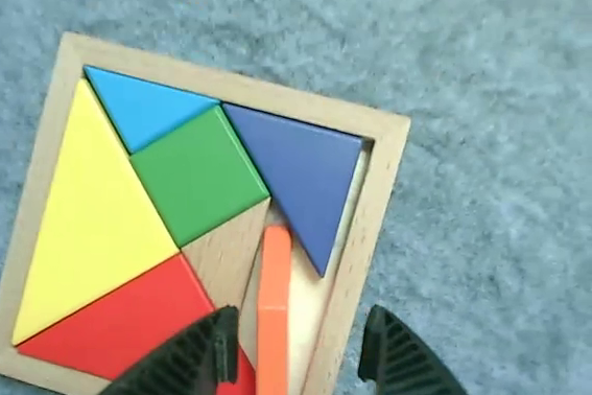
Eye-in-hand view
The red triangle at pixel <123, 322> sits 0.16 m from the camera.
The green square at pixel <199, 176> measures 0.04 m across.
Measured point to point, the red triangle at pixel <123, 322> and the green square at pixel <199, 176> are 0.06 m apart.
